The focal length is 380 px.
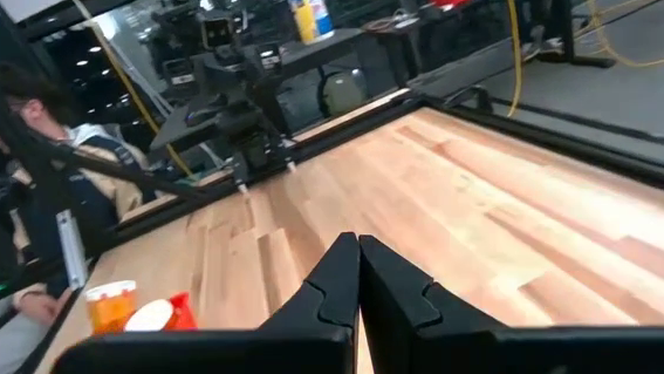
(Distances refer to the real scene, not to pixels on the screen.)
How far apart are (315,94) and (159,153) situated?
278.7 centimetres

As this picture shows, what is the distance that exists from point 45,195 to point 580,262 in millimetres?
823

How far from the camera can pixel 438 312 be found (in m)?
0.063

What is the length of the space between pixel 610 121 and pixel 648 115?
0.572 ft

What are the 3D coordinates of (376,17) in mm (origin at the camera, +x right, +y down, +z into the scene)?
(436, -1671, 3714)

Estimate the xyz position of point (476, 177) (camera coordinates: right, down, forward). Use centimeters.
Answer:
(19.2, -1.3, 50.9)

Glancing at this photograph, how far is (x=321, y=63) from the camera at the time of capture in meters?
1.288

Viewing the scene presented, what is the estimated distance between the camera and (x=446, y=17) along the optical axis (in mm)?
2501

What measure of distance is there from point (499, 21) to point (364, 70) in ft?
5.337

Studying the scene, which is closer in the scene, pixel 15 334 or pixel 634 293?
pixel 634 293

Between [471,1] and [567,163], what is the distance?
2.485m

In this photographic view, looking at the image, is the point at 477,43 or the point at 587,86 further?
the point at 477,43

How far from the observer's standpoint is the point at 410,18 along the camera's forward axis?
2.593 m

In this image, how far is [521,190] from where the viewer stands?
1.474ft

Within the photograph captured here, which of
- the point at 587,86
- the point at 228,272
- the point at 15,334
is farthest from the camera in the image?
the point at 587,86

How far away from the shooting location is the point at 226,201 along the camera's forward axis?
0.750m

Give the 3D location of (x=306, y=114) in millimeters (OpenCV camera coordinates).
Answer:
(-268, -750, 3914)

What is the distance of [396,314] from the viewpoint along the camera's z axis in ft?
0.220

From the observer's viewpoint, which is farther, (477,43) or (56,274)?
(477,43)

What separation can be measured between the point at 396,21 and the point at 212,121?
193.4cm

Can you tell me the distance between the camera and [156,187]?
28.88 inches

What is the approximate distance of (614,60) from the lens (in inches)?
118.38

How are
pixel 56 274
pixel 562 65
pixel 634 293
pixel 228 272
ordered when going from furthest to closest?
pixel 562 65 → pixel 56 274 → pixel 228 272 → pixel 634 293
